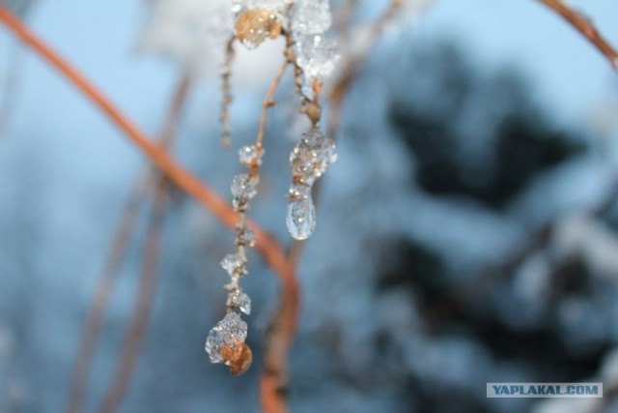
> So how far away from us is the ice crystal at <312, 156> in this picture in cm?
16.9 cm.
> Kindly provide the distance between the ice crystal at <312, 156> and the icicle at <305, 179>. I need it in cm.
0.4 cm.
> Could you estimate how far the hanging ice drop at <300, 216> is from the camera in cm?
16.8 cm.
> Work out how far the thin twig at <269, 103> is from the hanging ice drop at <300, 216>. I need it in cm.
2.2 cm.
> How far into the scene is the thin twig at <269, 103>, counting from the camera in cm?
17.9 cm.
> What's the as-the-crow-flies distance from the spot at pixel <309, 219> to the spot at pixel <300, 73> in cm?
2.3 cm.
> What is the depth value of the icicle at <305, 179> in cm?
16.9 cm.
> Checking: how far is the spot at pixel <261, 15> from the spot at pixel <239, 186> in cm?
2.7 cm.
